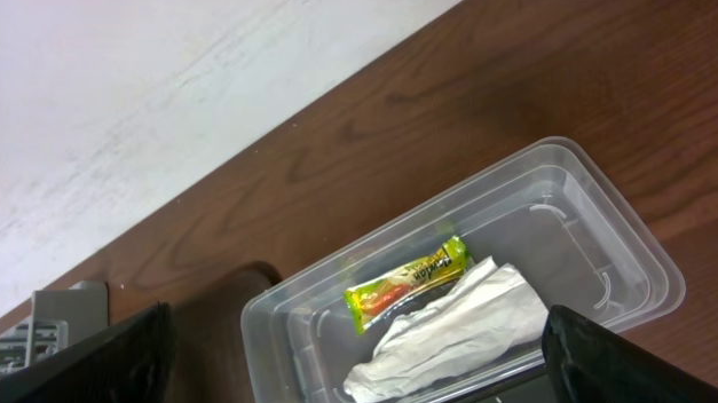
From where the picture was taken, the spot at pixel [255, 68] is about 45.4 cm away.
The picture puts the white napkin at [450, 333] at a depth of 33.0 cm.
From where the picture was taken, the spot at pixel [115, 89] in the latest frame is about 41.8 cm away.
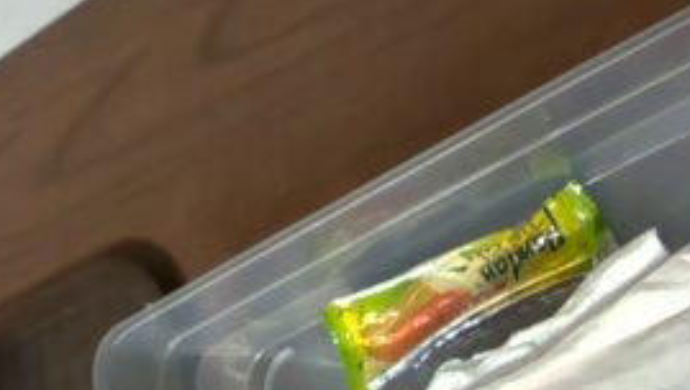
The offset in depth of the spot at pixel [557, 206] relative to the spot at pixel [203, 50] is -14.6 cm.
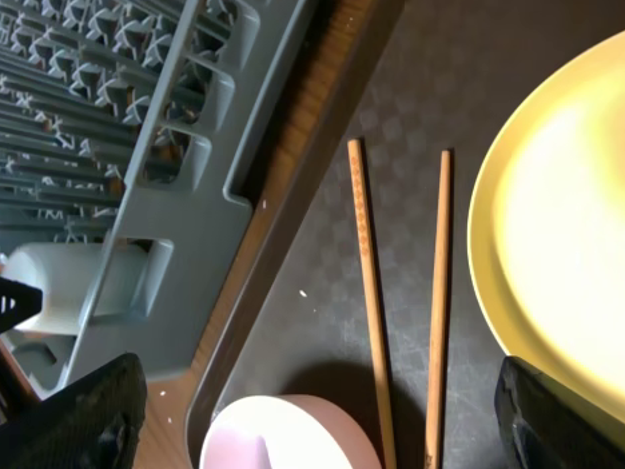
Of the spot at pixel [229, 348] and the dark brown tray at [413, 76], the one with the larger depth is the spot at pixel [229, 348].
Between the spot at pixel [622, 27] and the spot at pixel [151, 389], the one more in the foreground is the spot at pixel [622, 27].
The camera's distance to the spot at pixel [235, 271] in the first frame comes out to 50.2 cm.
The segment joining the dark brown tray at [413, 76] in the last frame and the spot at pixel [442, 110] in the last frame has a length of 2.9 cm.
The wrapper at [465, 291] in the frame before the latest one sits 36.5 cm from the camera.
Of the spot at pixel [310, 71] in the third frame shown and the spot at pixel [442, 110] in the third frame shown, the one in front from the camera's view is the spot at pixel [442, 110] in the third frame shown.
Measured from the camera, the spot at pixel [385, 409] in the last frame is 25.3 cm away.
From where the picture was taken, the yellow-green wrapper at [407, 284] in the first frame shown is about 35.9 cm away.
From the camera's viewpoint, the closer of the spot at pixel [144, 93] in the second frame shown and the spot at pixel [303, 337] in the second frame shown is the spot at pixel [303, 337] in the second frame shown.
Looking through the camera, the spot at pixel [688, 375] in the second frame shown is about 32.3 cm away.
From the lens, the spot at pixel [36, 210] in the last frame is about 46.4 cm away.
